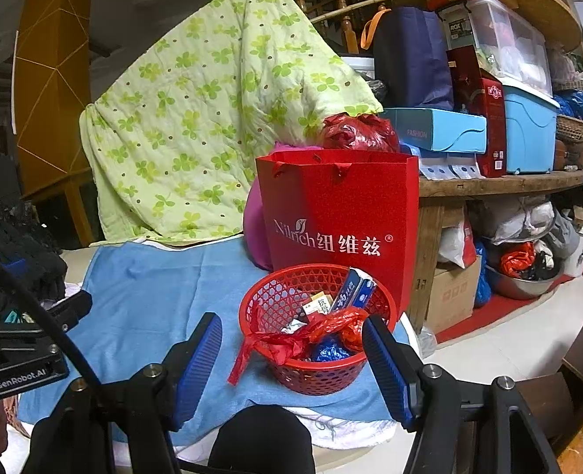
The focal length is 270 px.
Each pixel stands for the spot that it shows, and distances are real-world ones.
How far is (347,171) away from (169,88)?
1177 millimetres

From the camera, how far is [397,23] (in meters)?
0.579

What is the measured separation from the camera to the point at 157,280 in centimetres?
81.1

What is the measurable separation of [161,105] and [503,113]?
1450mm

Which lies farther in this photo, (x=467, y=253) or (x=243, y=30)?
(x=243, y=30)

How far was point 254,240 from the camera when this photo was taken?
2.609 feet

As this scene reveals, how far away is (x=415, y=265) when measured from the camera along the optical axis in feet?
2.385

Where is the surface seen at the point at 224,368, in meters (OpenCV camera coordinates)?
(-0.124, 0.245, 0.453)

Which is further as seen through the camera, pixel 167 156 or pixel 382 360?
pixel 167 156

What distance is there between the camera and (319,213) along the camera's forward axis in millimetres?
490

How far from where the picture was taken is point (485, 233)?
3.234 feet

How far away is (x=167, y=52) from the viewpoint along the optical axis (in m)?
1.056

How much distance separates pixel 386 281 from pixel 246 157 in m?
0.921

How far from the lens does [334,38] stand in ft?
4.728

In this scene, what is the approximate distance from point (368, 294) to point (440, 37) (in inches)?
31.70

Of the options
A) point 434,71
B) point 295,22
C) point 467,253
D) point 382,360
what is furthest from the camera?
point 295,22

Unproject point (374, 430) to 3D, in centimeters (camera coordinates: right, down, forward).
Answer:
(15.5, 35.8, 39.0)

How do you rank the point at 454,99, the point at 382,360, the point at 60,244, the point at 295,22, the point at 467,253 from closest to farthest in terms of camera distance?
1. the point at 382,360
2. the point at 454,99
3. the point at 467,253
4. the point at 295,22
5. the point at 60,244

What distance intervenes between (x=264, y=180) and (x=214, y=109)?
0.834 metres

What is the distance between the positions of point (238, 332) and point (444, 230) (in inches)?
27.15

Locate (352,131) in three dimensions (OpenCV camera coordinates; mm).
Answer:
(147, -257, 610)

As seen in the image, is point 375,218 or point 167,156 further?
point 167,156

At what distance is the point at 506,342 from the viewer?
31.68 inches
